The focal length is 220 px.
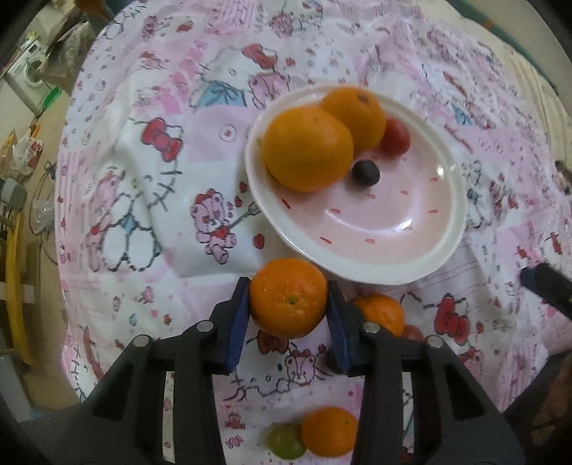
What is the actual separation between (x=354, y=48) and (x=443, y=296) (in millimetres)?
311

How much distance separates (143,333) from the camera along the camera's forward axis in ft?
0.378

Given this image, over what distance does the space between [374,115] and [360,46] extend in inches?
6.87

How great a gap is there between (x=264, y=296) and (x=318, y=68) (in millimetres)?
238

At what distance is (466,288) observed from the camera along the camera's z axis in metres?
0.150

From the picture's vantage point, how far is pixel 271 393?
0.397 ft

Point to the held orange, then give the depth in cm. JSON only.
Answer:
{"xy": [287, 298], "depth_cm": 9.6}

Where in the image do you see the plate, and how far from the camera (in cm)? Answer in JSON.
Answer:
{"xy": [450, 228], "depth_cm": 14.9}

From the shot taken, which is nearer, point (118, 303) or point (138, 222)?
point (118, 303)

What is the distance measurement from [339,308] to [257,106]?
7.21 inches

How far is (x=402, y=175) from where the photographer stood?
0.187 m

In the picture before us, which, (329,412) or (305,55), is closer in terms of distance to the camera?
(329,412)

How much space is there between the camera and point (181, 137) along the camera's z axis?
0.529 feet

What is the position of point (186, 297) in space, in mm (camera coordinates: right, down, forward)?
(-68, 46, 132)

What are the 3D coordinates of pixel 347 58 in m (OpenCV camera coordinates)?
(0.074, -0.211, 0.204)

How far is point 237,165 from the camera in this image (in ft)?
0.528

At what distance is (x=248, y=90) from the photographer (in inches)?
7.29

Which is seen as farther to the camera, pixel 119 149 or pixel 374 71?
pixel 374 71

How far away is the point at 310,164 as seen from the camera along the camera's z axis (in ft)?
0.444
